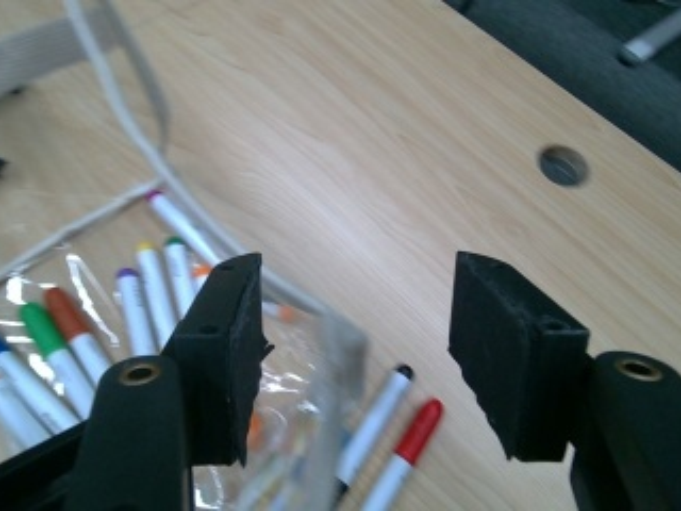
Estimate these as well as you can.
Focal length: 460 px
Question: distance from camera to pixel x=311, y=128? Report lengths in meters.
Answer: Roughly 0.432 m.

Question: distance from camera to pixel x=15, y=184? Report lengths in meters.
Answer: Roughly 0.370 m.

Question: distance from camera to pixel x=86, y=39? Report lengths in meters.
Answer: Roughly 0.241 m.

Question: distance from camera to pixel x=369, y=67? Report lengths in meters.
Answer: Roughly 0.476 m.

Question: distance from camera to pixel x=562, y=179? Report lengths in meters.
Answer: Roughly 0.439 m.

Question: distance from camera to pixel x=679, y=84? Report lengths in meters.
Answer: Roughly 1.531 m.

